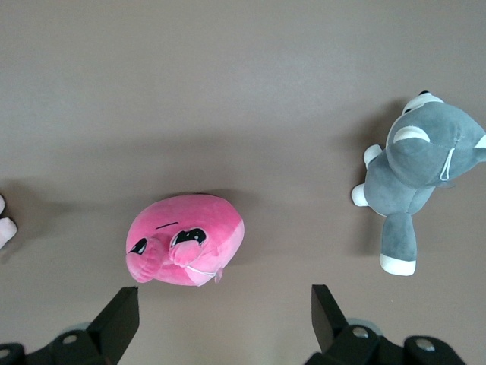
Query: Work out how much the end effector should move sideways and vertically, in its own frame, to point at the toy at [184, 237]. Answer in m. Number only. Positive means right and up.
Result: [-0.064, -0.034]
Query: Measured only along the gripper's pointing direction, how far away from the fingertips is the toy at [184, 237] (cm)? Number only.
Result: 21.1
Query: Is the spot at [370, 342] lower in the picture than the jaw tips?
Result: yes
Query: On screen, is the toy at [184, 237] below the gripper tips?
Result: no
